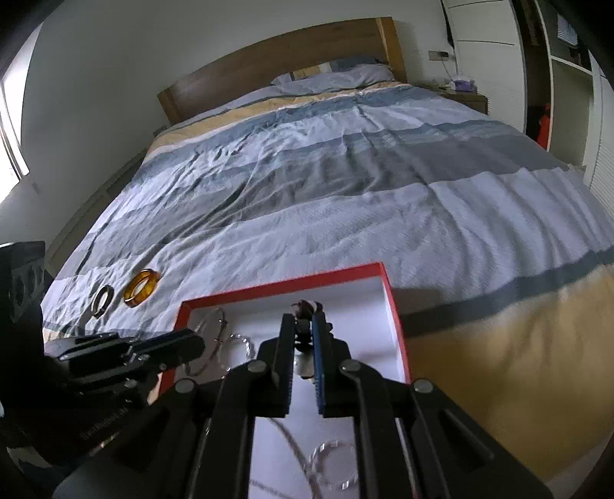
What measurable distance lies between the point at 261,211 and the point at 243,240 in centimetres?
6.2

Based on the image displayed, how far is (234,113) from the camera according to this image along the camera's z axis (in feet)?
3.721

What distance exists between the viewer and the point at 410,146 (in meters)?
0.372

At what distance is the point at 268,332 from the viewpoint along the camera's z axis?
0.702 ft

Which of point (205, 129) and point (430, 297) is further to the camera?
point (205, 129)

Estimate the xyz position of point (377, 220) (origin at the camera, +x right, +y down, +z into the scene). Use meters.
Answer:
(0.085, -0.044, 0.261)

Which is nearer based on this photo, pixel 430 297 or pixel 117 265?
pixel 430 297

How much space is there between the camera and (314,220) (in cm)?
29.7

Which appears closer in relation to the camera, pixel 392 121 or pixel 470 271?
pixel 470 271

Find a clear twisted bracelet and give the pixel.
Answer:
(240, 346)

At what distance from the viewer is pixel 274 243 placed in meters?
0.292

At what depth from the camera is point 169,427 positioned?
1.86 inches

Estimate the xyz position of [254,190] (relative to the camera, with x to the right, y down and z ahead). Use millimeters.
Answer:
(-91, -124, 412)

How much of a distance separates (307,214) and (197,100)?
177.5 centimetres

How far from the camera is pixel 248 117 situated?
106.7 centimetres

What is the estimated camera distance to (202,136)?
1097 mm

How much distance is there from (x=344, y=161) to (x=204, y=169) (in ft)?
1.493

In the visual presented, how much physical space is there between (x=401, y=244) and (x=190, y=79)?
1.945m
